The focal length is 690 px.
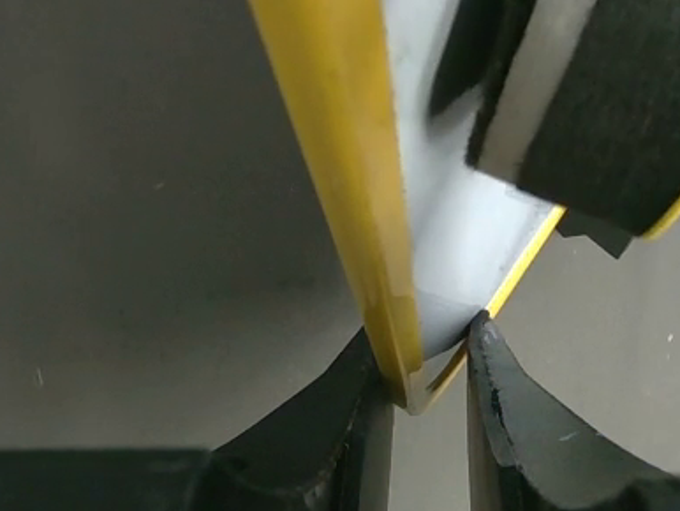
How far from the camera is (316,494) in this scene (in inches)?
2.42

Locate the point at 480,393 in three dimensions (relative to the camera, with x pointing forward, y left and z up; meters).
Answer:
(0.100, -0.021, -0.020)

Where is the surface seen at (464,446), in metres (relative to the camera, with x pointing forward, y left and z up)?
(0.185, -0.034, -0.052)

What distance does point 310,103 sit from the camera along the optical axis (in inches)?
2.48

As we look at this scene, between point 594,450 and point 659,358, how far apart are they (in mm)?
171

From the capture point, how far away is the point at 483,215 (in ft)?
0.409

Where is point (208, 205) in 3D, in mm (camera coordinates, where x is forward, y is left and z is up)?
(139, 25, 10)

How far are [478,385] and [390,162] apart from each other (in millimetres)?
45

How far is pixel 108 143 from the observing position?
12.8 centimetres

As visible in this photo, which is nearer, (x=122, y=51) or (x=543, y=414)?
(x=543, y=414)

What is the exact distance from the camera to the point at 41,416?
129mm

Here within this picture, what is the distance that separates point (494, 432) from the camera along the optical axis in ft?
0.281

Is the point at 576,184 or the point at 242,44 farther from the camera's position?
the point at 242,44

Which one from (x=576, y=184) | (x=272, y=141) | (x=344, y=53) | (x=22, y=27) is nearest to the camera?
(x=344, y=53)

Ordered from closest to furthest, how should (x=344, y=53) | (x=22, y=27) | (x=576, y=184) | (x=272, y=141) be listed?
(x=344, y=53) < (x=576, y=184) < (x=22, y=27) < (x=272, y=141)

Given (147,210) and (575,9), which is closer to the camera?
(575,9)

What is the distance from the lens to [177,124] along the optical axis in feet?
0.440

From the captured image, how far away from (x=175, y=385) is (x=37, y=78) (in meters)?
0.061

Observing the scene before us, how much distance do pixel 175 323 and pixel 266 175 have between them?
3.5 cm

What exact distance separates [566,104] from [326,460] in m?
0.049

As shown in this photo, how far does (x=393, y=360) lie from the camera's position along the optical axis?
0.359ft

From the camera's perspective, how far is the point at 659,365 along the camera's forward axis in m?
0.228
